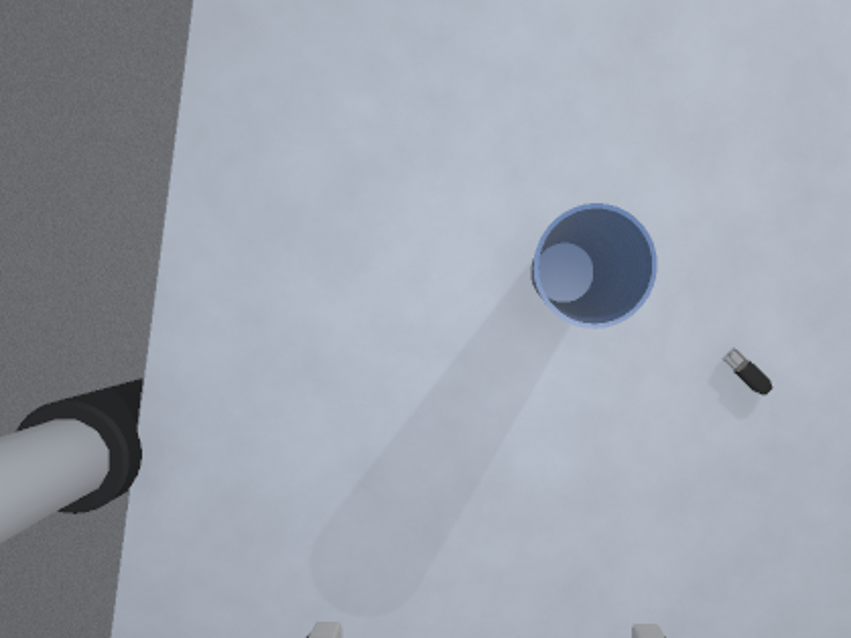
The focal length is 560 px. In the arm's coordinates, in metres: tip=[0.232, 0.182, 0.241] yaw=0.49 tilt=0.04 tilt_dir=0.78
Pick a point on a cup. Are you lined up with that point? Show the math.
Cup: pixel (594, 265)
Spot straight below the gripper: (472, 419)
Offset right in the image: about 0.095 m
Offset up in the image: about 0.125 m
Image right, in the arm's axes = (cos(yaw), sin(yaw)) = (cos(0.49), sin(0.49)) = (0.882, 0.471)
Image up, in the arm's axes = (-sin(yaw), cos(yaw)) = (-0.471, 0.882)
Move = offset right * image right + offset up * image up = 0.095 * (0.882, 0.471) + 0.125 * (-0.471, 0.882) = (0.025, 0.155) m
Goal = tip + move = (0.232, 0.182) + (0.025, 0.155) = (0.257, 0.337) m
Length of the move = sqrt(0.025^2 + 0.155^2) = 0.157 m
Lined up (within 0.02 m)? 0.157 >= 0.02, so no
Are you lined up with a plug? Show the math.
Plug: pixel (748, 372)
Spot straight below the gripper: (472, 419)
Offset right in the image: about 0.218 m
Offset up in the image: about 0.040 m
Image right, in the arm's axes = (cos(yaw), sin(yaw)) = (cos(0.49), sin(0.49)) = (0.882, 0.471)
Image up, in the arm's axes = (-sin(yaw), cos(yaw)) = (-0.471, 0.882)
Move = offset right * image right + offset up * image up = 0.218 * (0.882, 0.471) + 0.040 * (-0.471, 0.882) = (0.173, 0.138) m
Goal = tip + move = (0.232, 0.182) + (0.173, 0.138) = (0.405, 0.320) m
Length of the move = sqrt(0.173^2 + 0.138^2) = 0.221 m
Lined up (within 0.02 m)? 0.221 >= 0.02, so no
